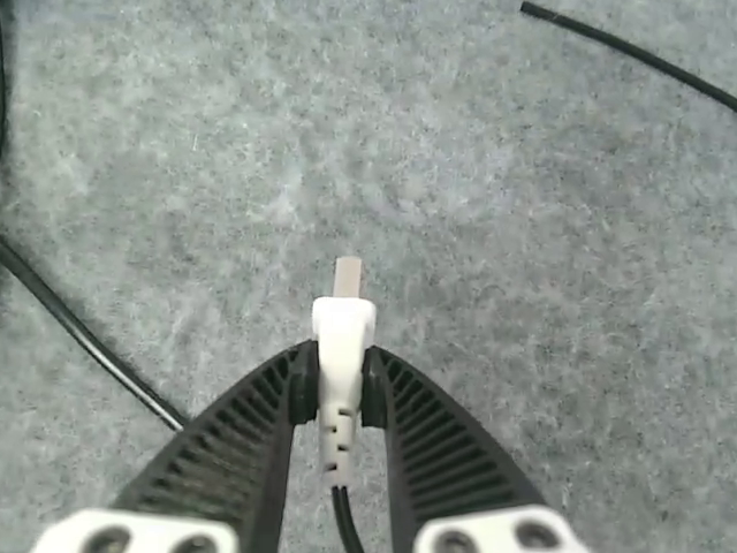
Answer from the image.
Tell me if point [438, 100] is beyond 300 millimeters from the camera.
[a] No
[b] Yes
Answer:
a
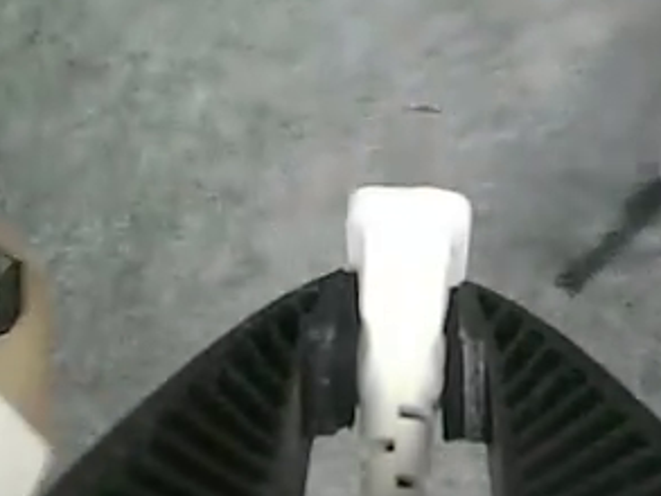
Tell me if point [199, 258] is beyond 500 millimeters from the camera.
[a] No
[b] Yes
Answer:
a
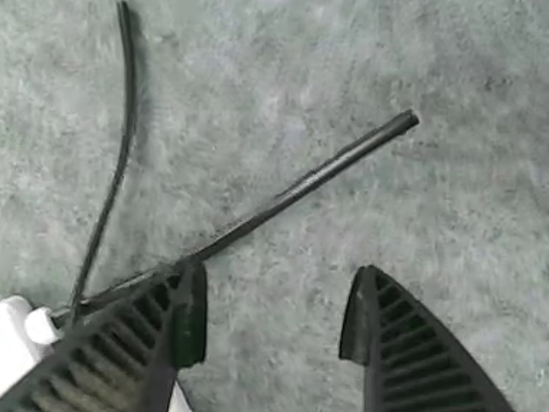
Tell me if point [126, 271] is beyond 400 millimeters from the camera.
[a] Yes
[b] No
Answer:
b
